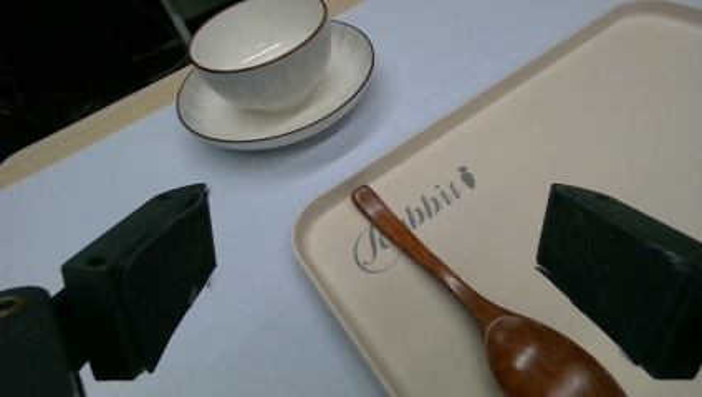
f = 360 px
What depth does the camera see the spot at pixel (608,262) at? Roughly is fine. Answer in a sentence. The estimated depth of the spot at pixel (608,262) from the camera is 7 cm.
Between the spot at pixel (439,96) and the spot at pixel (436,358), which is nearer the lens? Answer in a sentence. In this photo, of the spot at pixel (436,358) and the spot at pixel (439,96), the one closer to the camera is the spot at pixel (436,358).
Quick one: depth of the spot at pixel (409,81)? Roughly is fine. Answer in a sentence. The spot at pixel (409,81) sits 32 cm from the camera.
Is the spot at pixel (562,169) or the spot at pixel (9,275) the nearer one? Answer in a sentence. In the comparison between the spot at pixel (562,169) and the spot at pixel (9,275), the closer to the camera is the spot at pixel (562,169).
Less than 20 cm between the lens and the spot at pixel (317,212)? No
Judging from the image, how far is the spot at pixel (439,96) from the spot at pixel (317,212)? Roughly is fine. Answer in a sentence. The straight-line distance between the spot at pixel (439,96) and the spot at pixel (317,212) is 15 cm.
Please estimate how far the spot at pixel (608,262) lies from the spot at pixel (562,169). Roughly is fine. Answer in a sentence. The distance from the spot at pixel (608,262) to the spot at pixel (562,169) is 18 cm.
